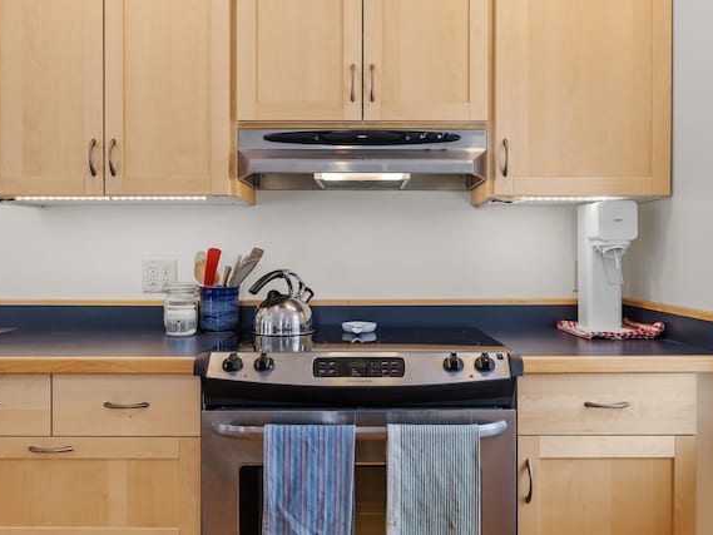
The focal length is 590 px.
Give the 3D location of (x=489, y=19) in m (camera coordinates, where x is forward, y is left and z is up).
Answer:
(1.79, -0.40, 0.75)

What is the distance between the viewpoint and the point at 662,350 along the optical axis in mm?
1625

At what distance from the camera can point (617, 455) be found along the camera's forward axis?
1503mm

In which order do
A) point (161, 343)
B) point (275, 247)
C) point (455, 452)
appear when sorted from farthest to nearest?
point (275, 247) > point (161, 343) > point (455, 452)

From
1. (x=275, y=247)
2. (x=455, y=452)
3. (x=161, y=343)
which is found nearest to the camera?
(x=455, y=452)

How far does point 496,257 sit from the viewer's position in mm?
2142

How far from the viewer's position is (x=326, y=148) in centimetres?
181

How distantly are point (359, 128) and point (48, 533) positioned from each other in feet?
4.57

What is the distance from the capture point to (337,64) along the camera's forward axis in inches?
70.4

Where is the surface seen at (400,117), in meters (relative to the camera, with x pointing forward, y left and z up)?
(1.78, -0.13, 0.45)

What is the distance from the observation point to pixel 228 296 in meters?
2.00

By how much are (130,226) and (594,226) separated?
5.23ft

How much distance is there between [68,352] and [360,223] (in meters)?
1.04

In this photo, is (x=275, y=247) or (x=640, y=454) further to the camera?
(x=275, y=247)

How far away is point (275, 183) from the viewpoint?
2122 millimetres

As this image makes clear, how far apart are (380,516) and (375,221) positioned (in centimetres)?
102

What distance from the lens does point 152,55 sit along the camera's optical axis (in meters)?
1.79

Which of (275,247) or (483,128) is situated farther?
(275,247)

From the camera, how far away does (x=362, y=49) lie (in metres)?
1.78

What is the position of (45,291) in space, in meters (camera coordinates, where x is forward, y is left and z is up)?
(2.16, 1.13, -0.09)

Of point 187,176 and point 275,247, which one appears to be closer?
point 187,176

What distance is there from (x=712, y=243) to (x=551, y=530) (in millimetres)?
874

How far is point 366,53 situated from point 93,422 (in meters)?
1.29
